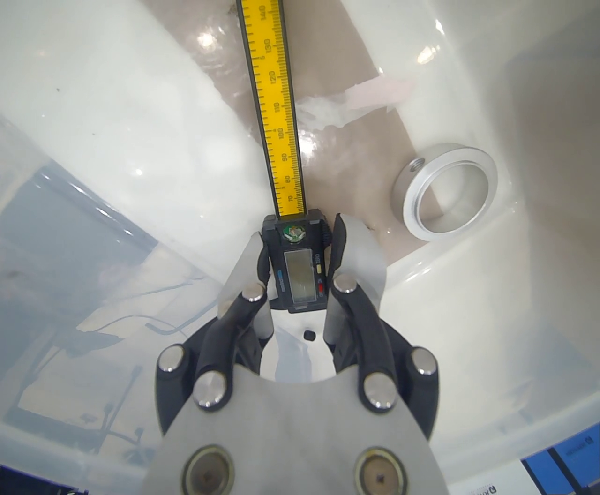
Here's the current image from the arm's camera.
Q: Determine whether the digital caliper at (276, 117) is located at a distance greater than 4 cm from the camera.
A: yes
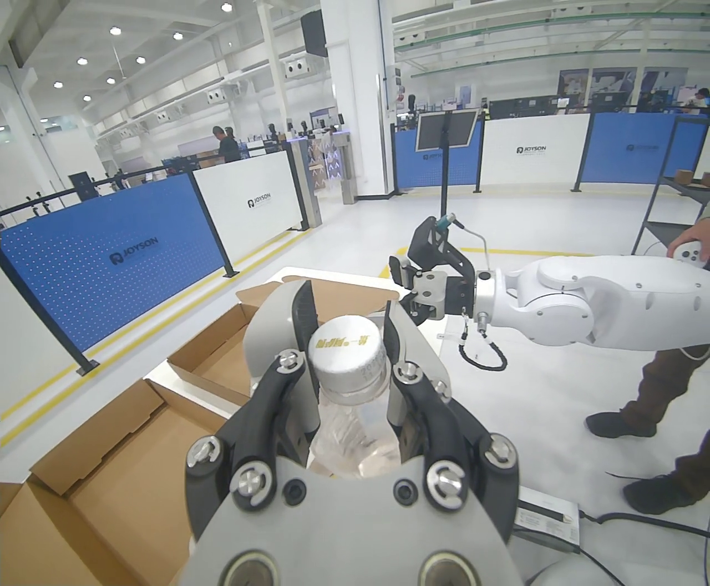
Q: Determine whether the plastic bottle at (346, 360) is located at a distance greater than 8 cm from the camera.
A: yes
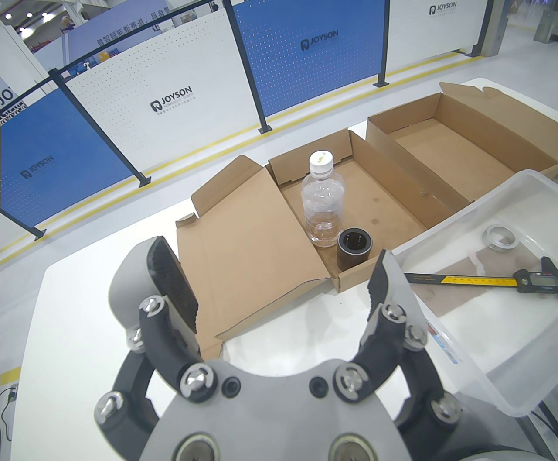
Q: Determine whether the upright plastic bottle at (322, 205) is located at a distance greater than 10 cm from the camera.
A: yes
